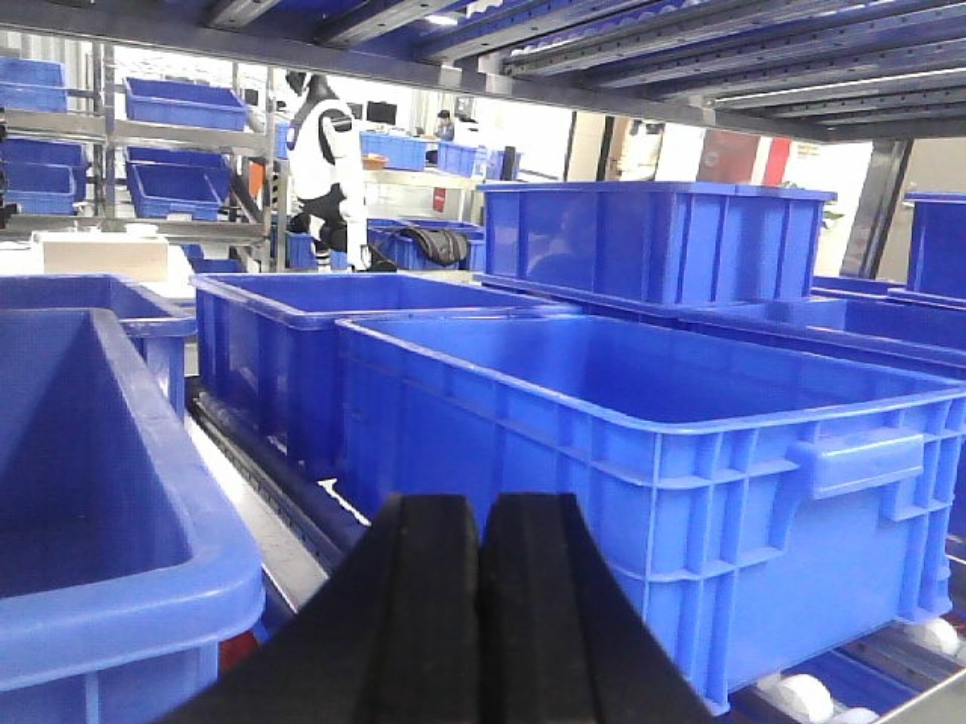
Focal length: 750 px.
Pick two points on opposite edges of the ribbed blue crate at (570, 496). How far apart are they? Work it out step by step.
Actual size ≈ 45.5 cm
Opposite edges: (346, 457), (946, 563)
Apparent size = √((946 - 346)² + (563 - 457)²) = 609 px
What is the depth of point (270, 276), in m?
1.002
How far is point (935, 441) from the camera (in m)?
0.445
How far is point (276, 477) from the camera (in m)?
0.747
